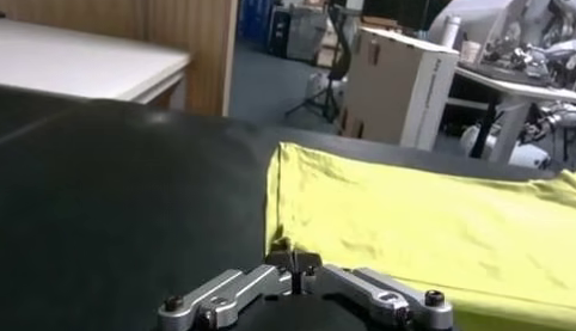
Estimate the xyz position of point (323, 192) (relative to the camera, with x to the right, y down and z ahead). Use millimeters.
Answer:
(34, 27, 386)

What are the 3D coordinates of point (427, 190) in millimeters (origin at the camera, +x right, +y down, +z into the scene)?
(149, 27, 426)

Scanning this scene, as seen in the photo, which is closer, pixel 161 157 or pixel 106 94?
pixel 161 157

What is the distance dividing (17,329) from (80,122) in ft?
1.024

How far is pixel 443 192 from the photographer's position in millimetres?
426

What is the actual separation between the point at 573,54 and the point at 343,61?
6.069ft

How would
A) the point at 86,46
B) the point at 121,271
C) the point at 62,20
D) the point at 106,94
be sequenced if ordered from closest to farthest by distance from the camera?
the point at 121,271, the point at 106,94, the point at 86,46, the point at 62,20

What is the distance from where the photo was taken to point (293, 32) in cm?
613.8

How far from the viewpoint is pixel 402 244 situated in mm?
324

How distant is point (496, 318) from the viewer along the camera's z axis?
24.8cm

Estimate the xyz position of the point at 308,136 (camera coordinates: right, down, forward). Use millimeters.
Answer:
(28, -39, 536)

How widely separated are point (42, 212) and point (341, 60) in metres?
3.708

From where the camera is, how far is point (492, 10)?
86.45 inches

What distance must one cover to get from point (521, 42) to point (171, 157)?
2.907m

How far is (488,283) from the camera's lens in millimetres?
293

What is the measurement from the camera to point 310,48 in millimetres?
6026

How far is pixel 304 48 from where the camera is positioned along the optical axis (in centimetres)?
608.7

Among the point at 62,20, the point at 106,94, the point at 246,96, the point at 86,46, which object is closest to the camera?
the point at 106,94

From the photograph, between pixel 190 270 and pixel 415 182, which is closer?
pixel 190 270

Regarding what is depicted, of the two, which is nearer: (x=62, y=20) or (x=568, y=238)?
(x=568, y=238)

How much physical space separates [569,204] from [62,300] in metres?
0.516

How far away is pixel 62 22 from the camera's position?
1.217m

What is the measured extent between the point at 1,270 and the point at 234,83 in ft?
13.474
